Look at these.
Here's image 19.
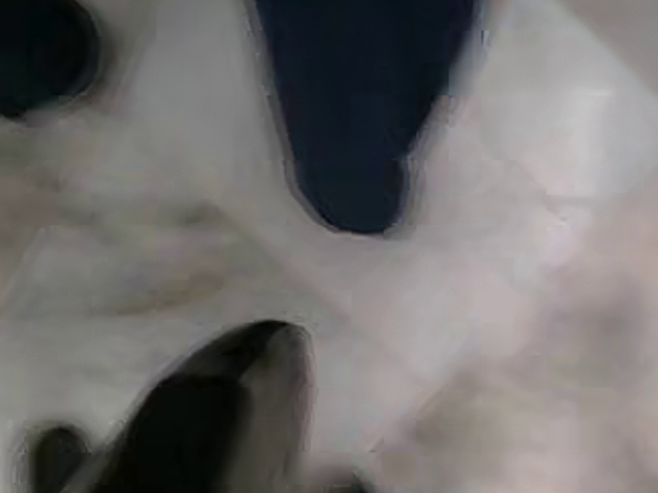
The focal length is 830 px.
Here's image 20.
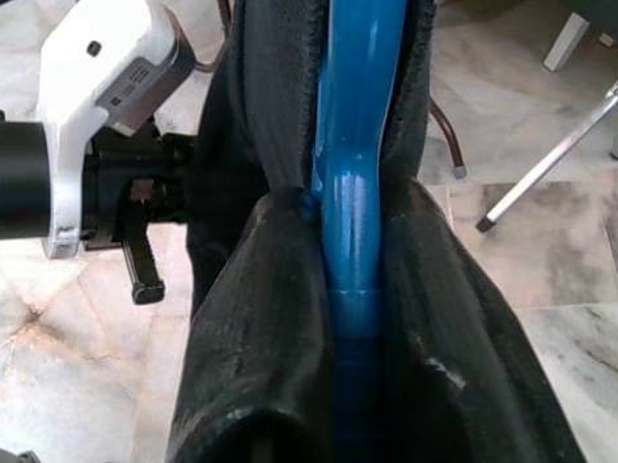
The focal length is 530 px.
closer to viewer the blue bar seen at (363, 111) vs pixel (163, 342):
The blue bar seen at (363, 111).
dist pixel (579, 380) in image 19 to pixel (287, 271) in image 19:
0.25 m.
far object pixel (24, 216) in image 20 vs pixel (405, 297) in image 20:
Pixel (24, 216) in image 20.
